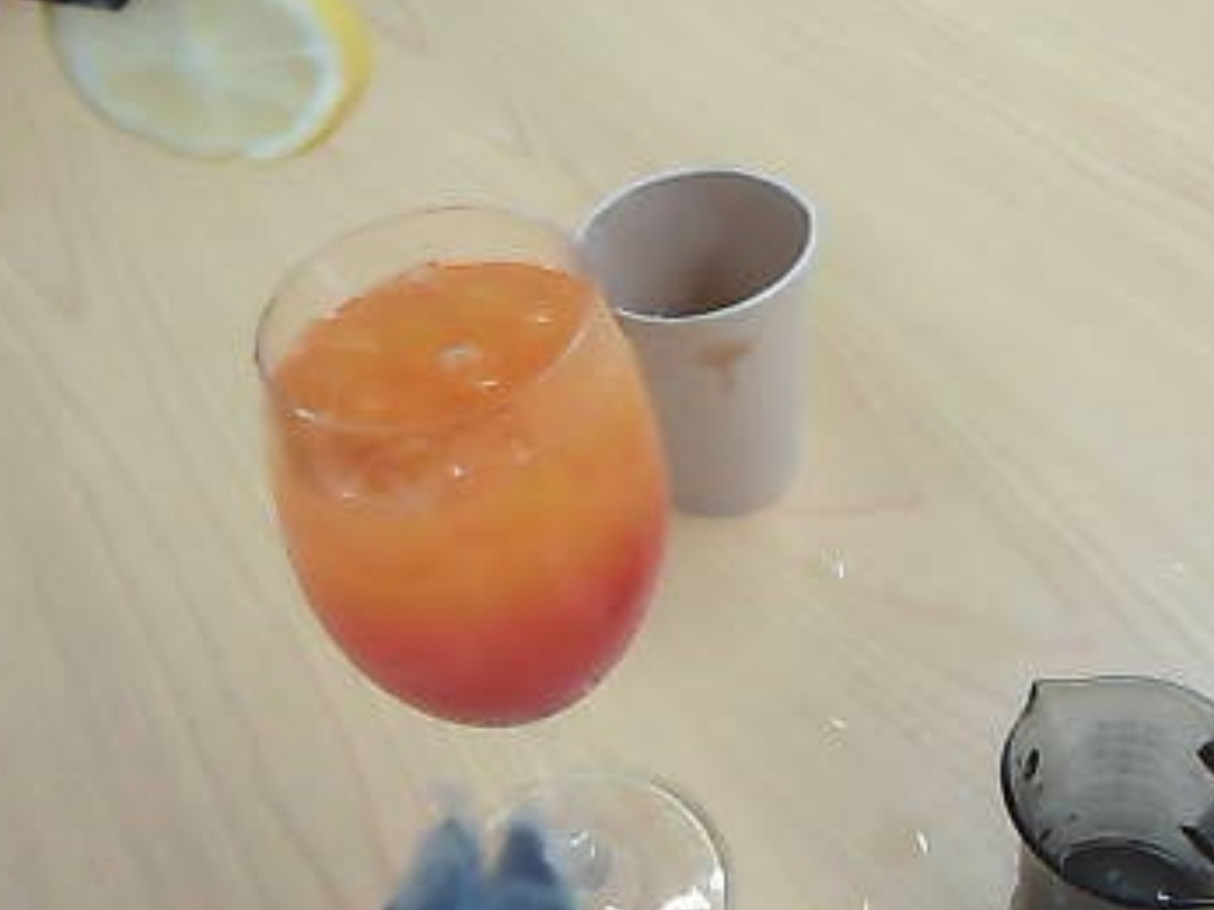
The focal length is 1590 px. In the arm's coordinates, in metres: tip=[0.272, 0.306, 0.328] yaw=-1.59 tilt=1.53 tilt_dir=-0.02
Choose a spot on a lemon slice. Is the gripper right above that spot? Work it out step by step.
Lemon slice: pixel (239, 50)
Going straight down, the gripper lands: below the picture
Gap right in the picture ≈ -0.063 m
Gap up in the picture ≈ 0.174 m
Picture right, in the arm's axes = (cos(yaw), sin(yaw)) = (cos(-1.59), sin(-1.59)) = (-0.019, -1.000)
Picture up, in the arm's axes = (-sin(yaw), cos(yaw)) = (1.000, -0.019)
Move = gap right × picture right + gap up × picture up = -0.063 × (-0.019, -1.000) + 0.174 × (1.000, -0.019) = (0.175, 0.060) m
Target = tip + move = (0.272, 0.306) + (0.175, 0.060) = (0.447, 0.366) m
Distance to move = √(0.175² + 0.060²) = 0.185 m
Lined up (within 0.02 m)? 0.185 ≥ 0.02, so no
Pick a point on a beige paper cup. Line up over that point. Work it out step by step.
Beige paper cup: pixel (697, 250)
Going straight down, the gripper lands: below the picture
Gap right in the picture ≈ 0.002 m
Gap up in the picture ≈ 0.372 m
Picture right, in the arm's axes = (cos(yaw), sin(yaw)) = (cos(-1.59), sin(-1.59)) = (-0.019, -1.000)
Picture up, in the arm's axes = (-sin(yaw), cos(yaw)) = (1.000, -0.019)
Move = gap right × picture right + gap up × picture up = 0.002 × (-0.019, -1.000) + 0.372 × (1.000, -0.019) = (0.372, -0.009) m
Target = tip + move = (0.272, 0.306) + (0.372, -0.009) = (0.644, 0.297) m
Distance to move = √(0.372² + (-0.009)²) = 0.372 m
Already lined up (within 0.02 m)? 0.372 ≥ 0.02, so no
